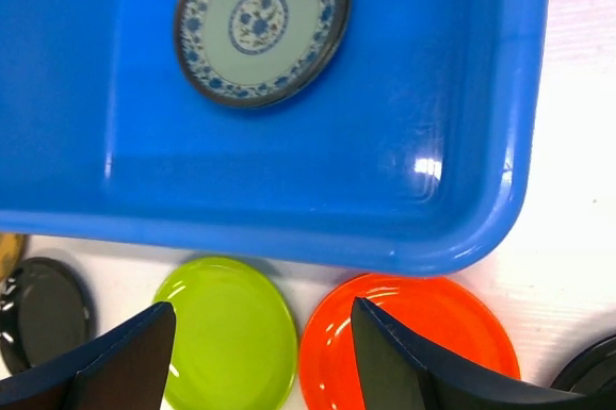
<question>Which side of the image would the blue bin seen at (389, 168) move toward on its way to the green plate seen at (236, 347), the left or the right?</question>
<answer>left</answer>
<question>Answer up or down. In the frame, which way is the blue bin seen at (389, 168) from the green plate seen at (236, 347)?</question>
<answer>up</answer>
